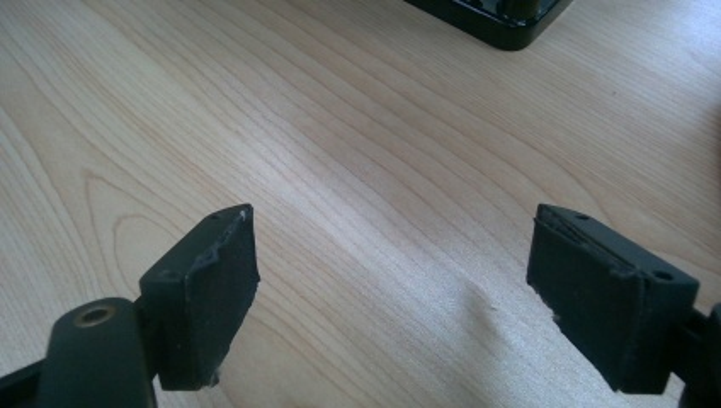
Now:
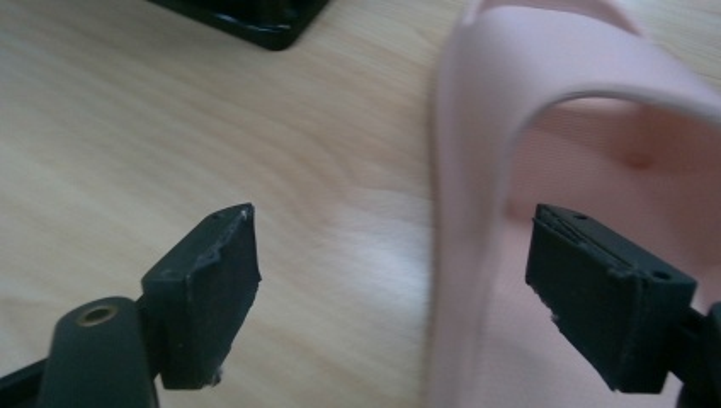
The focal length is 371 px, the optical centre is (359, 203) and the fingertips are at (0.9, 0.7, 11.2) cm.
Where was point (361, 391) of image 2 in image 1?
out of view
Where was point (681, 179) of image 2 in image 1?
out of view
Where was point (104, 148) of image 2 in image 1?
[301, 129]
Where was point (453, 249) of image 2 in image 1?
out of view
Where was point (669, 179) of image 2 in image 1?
out of view
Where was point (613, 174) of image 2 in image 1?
out of view
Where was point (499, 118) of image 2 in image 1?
out of view
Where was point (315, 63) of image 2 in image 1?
[554, 72]
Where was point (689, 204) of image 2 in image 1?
out of view
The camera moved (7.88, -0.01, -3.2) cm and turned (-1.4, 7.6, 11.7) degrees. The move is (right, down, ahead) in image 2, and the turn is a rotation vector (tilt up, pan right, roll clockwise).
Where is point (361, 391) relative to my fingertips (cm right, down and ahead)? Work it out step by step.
In image 1: out of view, so can't triangulate
Depth by eye ≈ 14.0 cm
Right of the camera = (x - centre x) · depth / focal length = (361 - 359) · 14.0 / 371 = 0.1 cm
Down from the camera = (y - centre y) · depth / focal length = (391 - 203) · 14.0 / 371 = 7.1 cm
From the fingertips = (right, down, depth) - fingertips = (0.1, 7.1, 14.0) - (0.9, 0.7, 11.2) = (-0.8, 6.4, 2.8) cm
Would closing now pinch that exact spot? no
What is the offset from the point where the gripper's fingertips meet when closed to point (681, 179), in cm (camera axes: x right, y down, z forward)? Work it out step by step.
In image 1: out of view, so can't triangulate
Depth by eye ≈ 16.0 cm
Right of the camera = (x - centre x) · depth / focal length = (681 - 359) · 16.0 / 371 = 13.9 cm
Down from the camera = (y - centre y) · depth / focal length = (179 - 203) · 16.0 / 371 = -1.0 cm
From the fingertips = (right, down, depth) - fingertips = (13.9, -1.0, 16.0) - (0.9, 0.7, 11.2) = (13.0, -1.7, 4.8) cm
Would closing now pinch that exact spot? no
